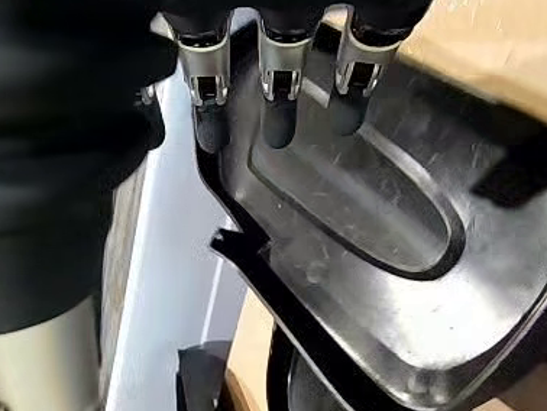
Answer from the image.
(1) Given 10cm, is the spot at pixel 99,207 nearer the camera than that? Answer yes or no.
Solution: Yes.
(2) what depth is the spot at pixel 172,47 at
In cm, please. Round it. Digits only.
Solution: 6
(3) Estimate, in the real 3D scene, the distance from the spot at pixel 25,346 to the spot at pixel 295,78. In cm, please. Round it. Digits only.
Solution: 12
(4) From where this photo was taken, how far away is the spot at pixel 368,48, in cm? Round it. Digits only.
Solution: 13
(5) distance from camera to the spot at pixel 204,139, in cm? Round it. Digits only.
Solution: 18
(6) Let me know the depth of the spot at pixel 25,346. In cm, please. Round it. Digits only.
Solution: 7
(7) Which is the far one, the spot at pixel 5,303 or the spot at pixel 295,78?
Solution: spot at pixel 295,78
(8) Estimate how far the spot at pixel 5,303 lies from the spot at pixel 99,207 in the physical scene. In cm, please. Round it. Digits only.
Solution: 2
